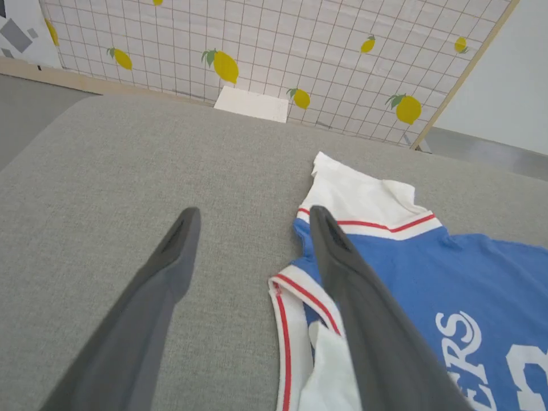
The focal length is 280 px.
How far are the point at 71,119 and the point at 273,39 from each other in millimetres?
618

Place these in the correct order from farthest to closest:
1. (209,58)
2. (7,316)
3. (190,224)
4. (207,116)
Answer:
(209,58)
(207,116)
(7,316)
(190,224)

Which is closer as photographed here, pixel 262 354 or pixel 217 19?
pixel 262 354

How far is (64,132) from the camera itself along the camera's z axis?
33.8 centimetres

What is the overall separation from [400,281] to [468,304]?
0.226 ft

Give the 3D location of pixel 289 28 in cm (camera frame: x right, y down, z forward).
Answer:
(4.1, -49.0, 75.6)

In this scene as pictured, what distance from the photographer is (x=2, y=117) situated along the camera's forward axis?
0.796 meters

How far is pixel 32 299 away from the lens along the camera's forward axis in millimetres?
201

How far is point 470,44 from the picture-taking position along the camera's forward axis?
2.502ft

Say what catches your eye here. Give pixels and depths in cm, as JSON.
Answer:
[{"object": "collar", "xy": [289, 296], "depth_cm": 24.5}]

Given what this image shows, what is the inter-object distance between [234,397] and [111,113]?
388mm

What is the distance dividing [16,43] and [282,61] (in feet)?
2.940

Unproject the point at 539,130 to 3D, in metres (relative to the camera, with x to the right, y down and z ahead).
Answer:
(1.023, -0.290, 1.128)

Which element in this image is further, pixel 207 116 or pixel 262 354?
pixel 207 116

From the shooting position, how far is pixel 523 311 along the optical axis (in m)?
0.291

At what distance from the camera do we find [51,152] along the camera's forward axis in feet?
1.019

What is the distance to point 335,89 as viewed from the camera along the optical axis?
88.4 centimetres

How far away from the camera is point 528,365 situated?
0.848 feet
